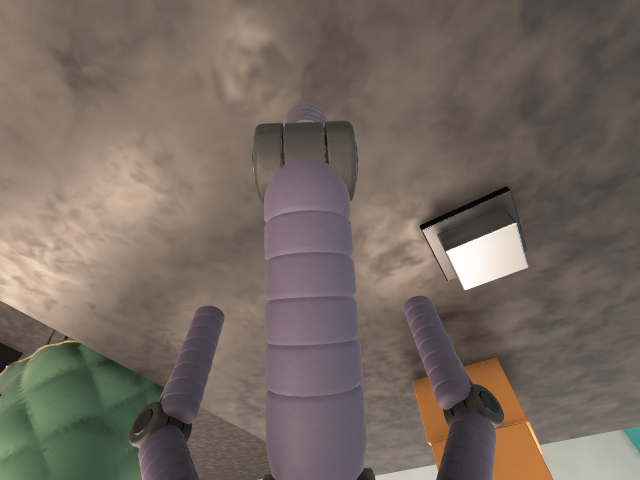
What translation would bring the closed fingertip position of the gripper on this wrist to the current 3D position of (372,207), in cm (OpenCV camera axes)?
(5.7, -4.3, 17.9)

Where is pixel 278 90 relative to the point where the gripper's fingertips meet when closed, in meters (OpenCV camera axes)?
(-0.030, -0.129, 0.112)

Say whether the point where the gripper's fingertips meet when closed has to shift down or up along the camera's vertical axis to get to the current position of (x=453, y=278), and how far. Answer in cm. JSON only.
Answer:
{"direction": "down", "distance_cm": 3.6}

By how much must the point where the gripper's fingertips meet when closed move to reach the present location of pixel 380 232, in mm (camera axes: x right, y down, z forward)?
(69, -18, 199)

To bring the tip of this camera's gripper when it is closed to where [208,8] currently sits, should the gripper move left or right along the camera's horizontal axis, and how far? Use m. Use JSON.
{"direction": "left", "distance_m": 0.074}

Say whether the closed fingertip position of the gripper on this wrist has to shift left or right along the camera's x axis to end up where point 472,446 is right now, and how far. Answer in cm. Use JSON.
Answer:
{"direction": "right", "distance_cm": 4.9}

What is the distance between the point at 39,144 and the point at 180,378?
0.28 meters

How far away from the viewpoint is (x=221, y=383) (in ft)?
1.74

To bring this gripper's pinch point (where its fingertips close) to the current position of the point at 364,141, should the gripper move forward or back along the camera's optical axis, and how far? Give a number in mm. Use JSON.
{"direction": "forward", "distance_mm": 138}

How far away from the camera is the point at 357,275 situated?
0.37 meters

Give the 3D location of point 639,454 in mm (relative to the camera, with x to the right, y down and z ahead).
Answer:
(2363, 1587, 2264)

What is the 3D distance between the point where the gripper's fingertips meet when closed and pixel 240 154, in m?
0.18

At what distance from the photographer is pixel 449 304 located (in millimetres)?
405

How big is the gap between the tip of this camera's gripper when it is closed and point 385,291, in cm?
27.6

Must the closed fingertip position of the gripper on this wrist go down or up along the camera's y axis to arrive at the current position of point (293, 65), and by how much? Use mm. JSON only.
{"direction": "up", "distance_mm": 143}

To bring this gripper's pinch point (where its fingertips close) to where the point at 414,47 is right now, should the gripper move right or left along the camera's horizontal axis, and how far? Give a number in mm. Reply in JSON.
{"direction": "right", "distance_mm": 73}

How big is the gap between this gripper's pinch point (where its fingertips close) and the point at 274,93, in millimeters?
174

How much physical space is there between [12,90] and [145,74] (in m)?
0.11

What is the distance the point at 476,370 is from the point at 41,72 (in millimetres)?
621

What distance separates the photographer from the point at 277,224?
0.143 ft
